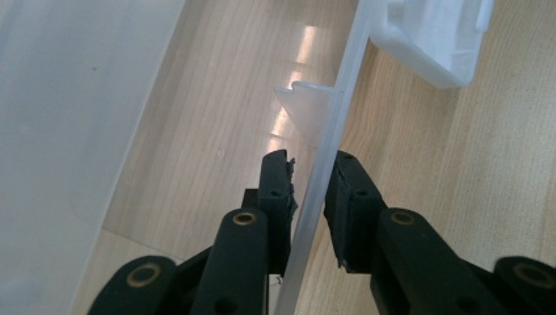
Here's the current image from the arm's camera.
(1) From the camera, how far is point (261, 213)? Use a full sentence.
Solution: From the viewpoint of this photo, point (261, 213) is 0.075 m away.
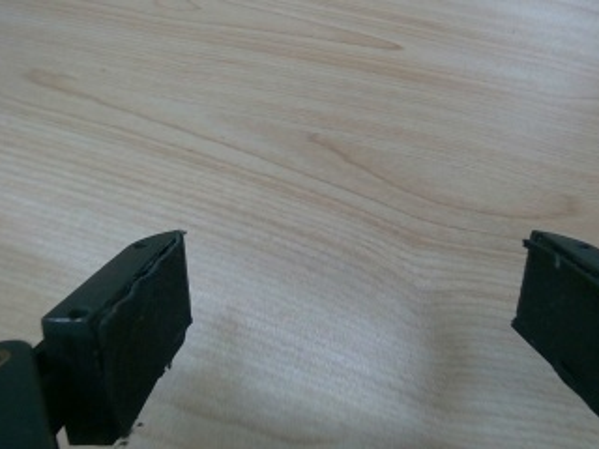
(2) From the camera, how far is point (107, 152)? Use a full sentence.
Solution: From the viewpoint of this photo, point (107, 152) is 0.152 m away.
